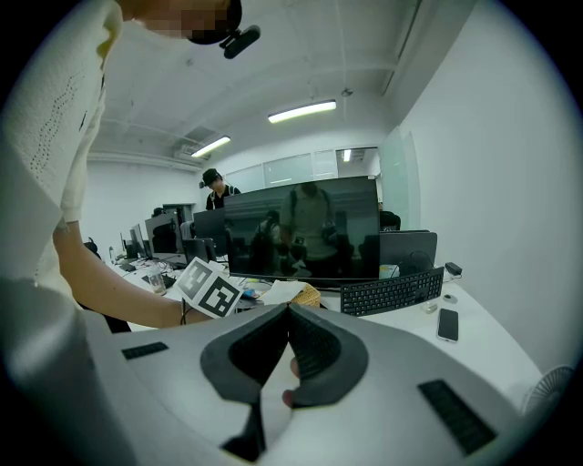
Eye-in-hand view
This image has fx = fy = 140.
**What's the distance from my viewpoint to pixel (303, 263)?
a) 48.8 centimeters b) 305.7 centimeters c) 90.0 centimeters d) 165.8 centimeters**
a)

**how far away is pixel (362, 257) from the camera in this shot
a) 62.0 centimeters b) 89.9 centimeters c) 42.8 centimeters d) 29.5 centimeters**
c)

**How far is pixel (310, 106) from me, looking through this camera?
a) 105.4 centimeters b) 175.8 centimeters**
b)

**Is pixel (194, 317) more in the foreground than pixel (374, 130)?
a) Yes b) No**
a)

